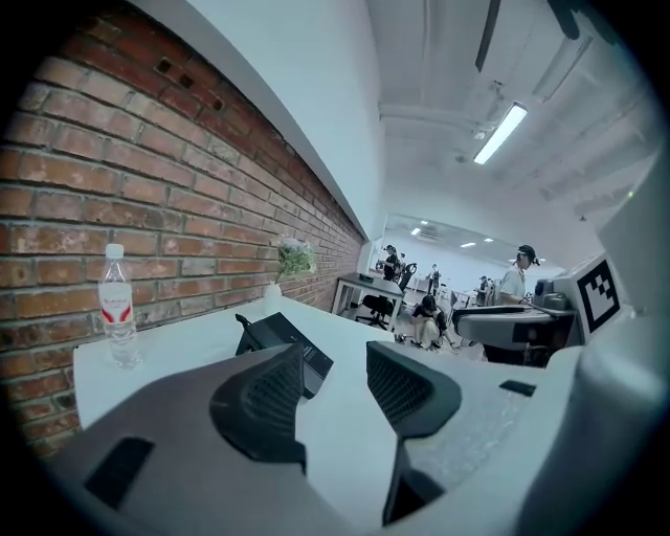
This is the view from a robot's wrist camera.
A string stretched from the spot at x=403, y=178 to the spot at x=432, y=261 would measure 266.9 cm.
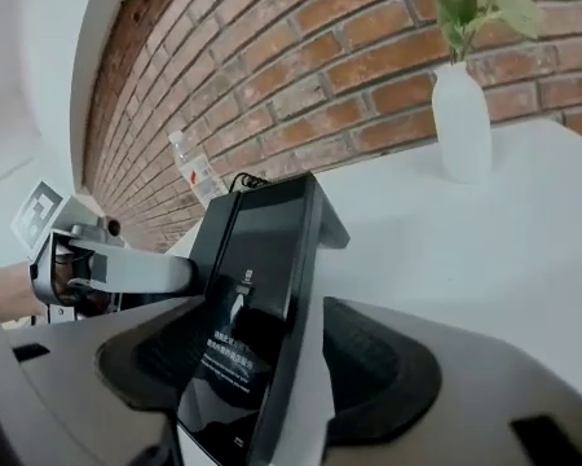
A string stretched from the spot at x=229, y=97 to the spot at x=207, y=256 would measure 40.1 cm.
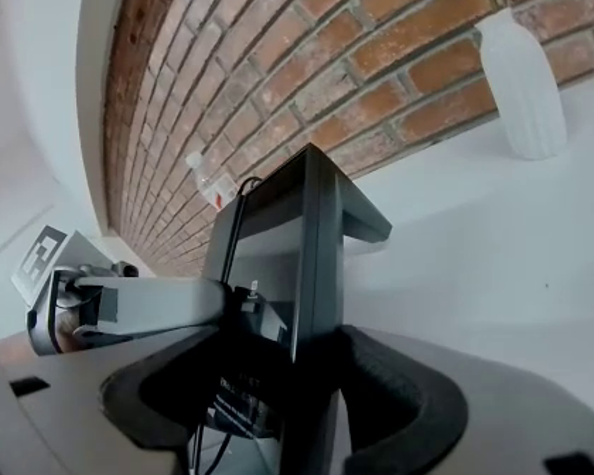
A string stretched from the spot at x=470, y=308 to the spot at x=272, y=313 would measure 18.5 cm.
